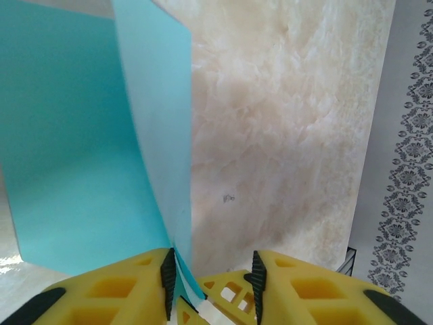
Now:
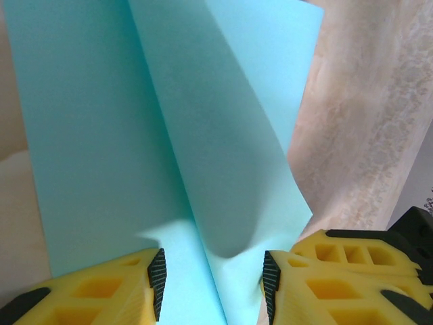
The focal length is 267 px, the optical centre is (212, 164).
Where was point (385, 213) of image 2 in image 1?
[344, 211]
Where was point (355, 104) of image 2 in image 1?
[265, 107]
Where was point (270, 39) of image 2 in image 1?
[164, 60]
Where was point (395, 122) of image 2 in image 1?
[321, 125]
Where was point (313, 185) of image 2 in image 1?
[238, 171]
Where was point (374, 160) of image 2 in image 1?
[307, 157]
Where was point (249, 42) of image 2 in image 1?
[147, 62]
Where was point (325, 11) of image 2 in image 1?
[211, 42]
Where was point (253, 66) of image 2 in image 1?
[153, 77]
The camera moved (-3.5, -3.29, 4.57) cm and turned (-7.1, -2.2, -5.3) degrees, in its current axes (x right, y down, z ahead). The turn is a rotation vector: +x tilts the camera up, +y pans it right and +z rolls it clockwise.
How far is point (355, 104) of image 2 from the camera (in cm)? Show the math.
Same point in image 1: (265, 107)
Lens distortion: small
With the camera's turn undone = (265, 107) rotated by (7.1, 2.2, 5.3) degrees = (285, 77)
Shift in x = 285 − 355 = -70 px
Pixels from centre = 285 − 212 = 73 px
Depth = (focal length × move right − pixels from centre × move ahead) / shift = (267 × (-3.5) − 73 × 4.57) / (-70) = (-934.5 − 333.61) / (-70) = -1268.11 / (-70) = 18.1 cm
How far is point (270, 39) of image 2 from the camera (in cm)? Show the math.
Same point in image 1: (164, 60)
Lens distortion: small
With the camera's turn undone = (164, 60) rotated by (7.1, 2.2, 5.3) degrees = (184, 17)
Shift in x = 184 − 270 = -86 px
Pixels from centre = 184 − 212 = -28 px
Depth = (focal length × move right − pixels from centre × move ahead) / shift = (267 × (-3.5) − (-28) × 4.57) / (-86) = (-934.5 − (-127.96)) / (-86) = -806.54 / (-86) = 9.4 cm
